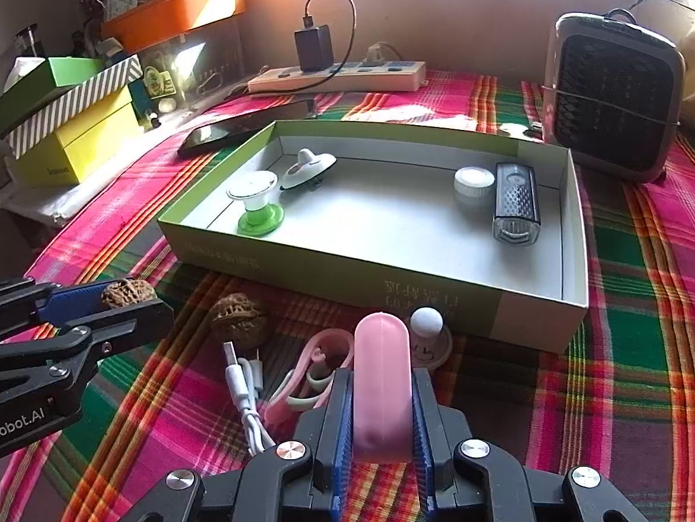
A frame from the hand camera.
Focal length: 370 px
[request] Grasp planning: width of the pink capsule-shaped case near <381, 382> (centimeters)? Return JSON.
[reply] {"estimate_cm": 1.7}
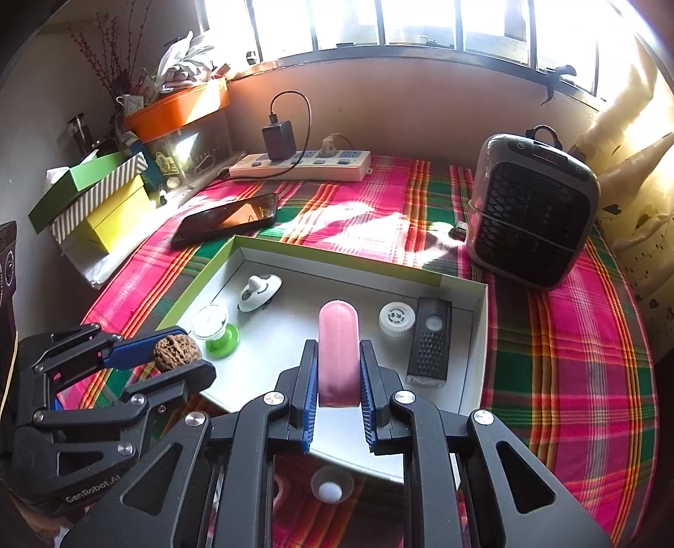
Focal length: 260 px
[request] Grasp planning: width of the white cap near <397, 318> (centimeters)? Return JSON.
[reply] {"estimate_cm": 2.7}
